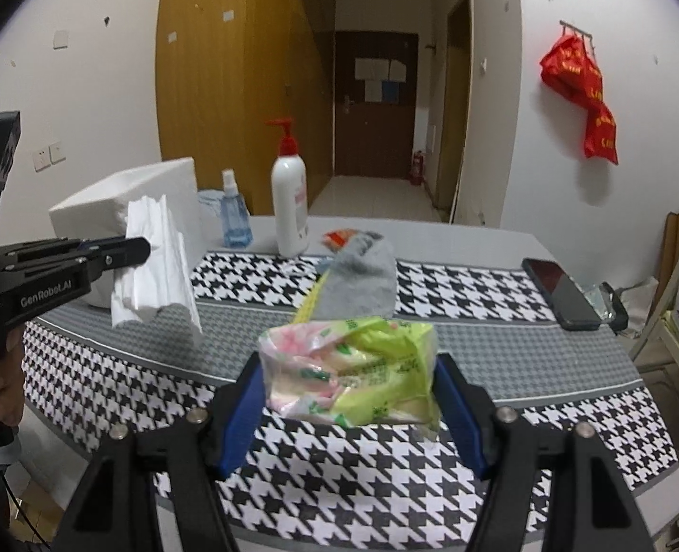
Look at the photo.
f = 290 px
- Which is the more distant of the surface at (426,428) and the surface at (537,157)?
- The surface at (537,157).
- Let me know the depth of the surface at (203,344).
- About 11.1 inches from the camera.
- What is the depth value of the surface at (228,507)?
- Roughly 5.7 inches.
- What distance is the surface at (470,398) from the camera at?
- 3.2 inches, roughly.
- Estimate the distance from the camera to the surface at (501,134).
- 45.8 inches.
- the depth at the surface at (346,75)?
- That's 121.9 inches.
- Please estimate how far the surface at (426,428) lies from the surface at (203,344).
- I'd say 10.0 inches.
